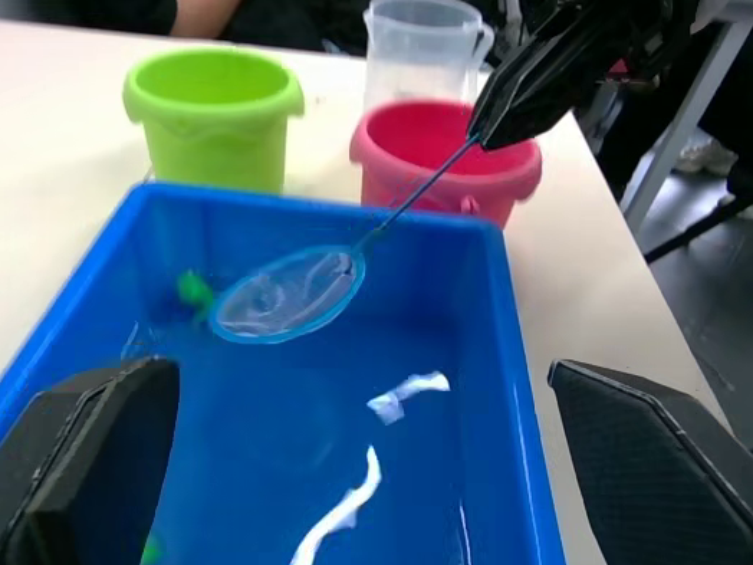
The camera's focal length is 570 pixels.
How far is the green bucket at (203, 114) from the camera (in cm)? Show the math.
Physical size ≈ 10.7 cm
Endpoints: (125, 105), (286, 124)
Size in pixels = √((286 − 125)² + (124 − 105)²) = 162 px
Distance from the camera = focal length × physical size ÷ size in pixels = 570 × 10.7 ÷ 162 = 37.6 cm
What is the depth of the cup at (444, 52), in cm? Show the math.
Physical size ≈ 9.7 cm
Endpoints: (367, 54), (488, 52)
Size in pixels = √((488 − 367)² + (54 − 52)²) = 121 px
Distance from the camera = focal length × physical size ÷ size in pixels = 570 × 9.7 ÷ 121 = 45.7 cm
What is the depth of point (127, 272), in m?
0.274
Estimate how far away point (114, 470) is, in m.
0.068
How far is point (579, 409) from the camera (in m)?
0.092
